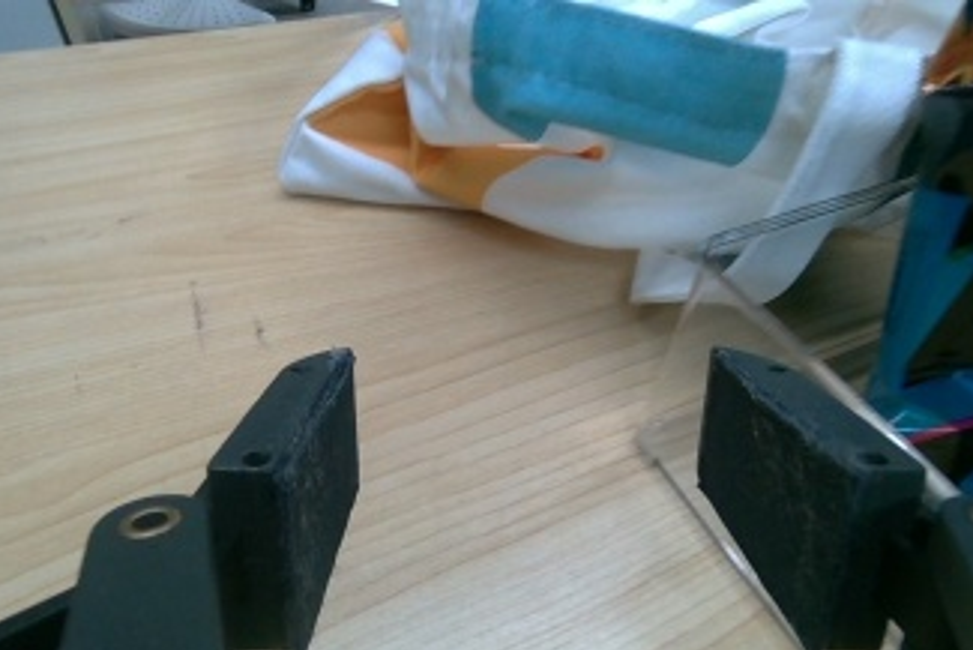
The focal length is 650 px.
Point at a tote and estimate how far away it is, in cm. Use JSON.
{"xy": [621, 124], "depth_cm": 19.3}
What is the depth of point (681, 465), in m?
0.213
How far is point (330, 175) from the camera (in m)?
0.295
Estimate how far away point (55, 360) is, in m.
0.233
